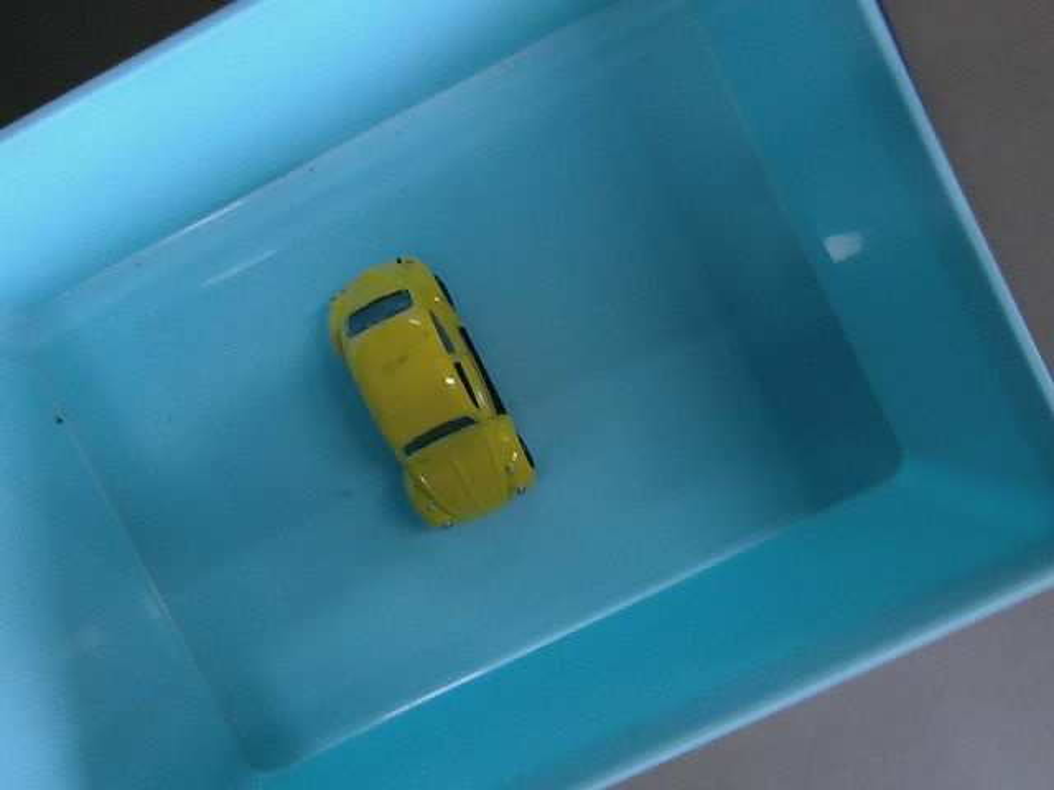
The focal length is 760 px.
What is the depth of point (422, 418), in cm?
27.4
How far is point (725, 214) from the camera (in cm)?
30.3
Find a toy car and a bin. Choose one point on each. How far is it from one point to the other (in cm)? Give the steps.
Toy car: at (432, 387), depth ≈ 27.3 cm
Bin: at (988, 412), depth ≈ 23.4 cm
Offset in the image plane ≈ 17.6 cm
Depth offset = 27.3 - 23.4 = 3.9 cm
Distance = sqrt(offset in the image plane^2 + depth offset^2) = sqrt(17.6^2 + 3.9^2) = 18.0 cm
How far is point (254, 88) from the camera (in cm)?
24.4
